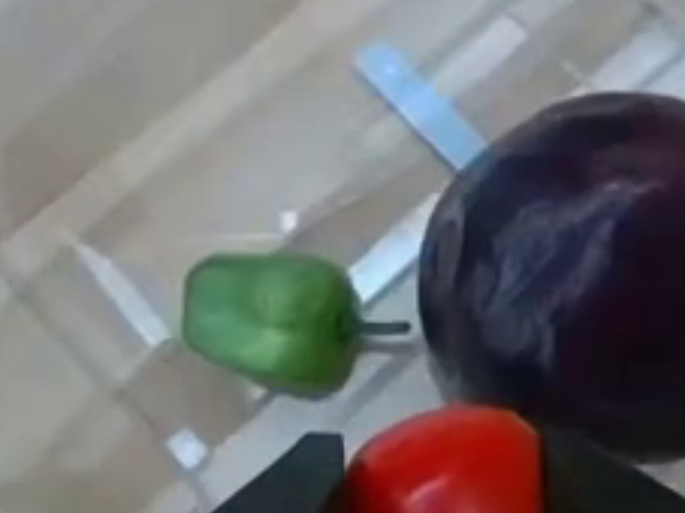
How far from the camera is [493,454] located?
0.097 meters

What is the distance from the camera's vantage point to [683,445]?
161mm

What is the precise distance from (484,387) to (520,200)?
0.033 m

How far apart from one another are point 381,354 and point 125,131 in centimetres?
8.1

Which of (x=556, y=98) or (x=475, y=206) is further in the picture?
(x=556, y=98)

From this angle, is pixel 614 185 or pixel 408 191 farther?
pixel 408 191

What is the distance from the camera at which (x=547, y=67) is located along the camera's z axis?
22.3 centimetres

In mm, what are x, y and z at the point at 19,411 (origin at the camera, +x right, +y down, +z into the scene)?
(-72, 35, 218)

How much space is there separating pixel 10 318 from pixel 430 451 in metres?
0.151

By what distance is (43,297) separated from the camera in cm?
22.4

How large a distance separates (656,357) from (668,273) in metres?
0.014

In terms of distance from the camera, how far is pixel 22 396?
0.717 feet

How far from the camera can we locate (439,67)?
22.6 centimetres

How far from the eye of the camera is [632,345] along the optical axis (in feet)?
0.514

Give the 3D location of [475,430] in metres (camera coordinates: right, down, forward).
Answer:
(0.014, 0.018, 0.100)

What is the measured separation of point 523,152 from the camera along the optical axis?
171mm

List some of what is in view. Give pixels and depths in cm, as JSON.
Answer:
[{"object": "round purple vegetable", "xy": [623, 276], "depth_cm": 15.8}, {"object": "small green pepper", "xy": [270, 324], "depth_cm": 19.2}]

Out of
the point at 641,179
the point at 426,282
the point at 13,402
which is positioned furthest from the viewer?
the point at 13,402
